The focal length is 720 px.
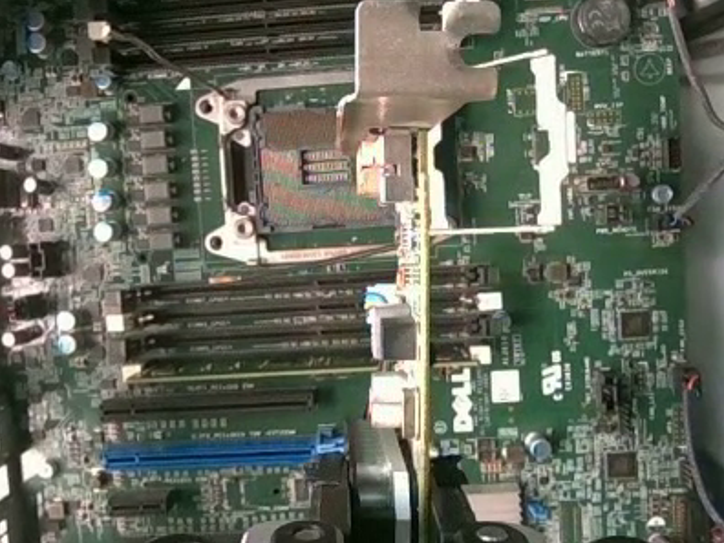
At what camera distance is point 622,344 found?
29.6 cm

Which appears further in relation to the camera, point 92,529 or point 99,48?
point 92,529

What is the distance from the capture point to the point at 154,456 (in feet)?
0.973

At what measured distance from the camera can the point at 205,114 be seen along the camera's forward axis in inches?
11.57

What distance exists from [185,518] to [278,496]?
4.2 cm

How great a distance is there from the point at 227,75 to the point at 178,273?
3.30 inches

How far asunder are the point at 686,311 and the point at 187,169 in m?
0.213

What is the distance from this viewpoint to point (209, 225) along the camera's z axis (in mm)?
297

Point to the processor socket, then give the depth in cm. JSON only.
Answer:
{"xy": [300, 176], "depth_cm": 29.3}

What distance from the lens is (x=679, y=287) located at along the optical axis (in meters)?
0.294

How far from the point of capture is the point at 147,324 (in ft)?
0.970

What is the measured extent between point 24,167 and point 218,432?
0.455 ft

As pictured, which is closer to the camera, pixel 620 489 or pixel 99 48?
pixel 99 48

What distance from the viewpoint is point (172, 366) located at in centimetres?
29.0

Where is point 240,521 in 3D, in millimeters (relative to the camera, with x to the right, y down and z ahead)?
(-52, 107, 306)

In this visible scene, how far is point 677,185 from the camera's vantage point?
29.0 cm

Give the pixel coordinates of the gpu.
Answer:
(401, 350)

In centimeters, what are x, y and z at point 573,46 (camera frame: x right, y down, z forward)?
(8.4, -9.0, 28.9)
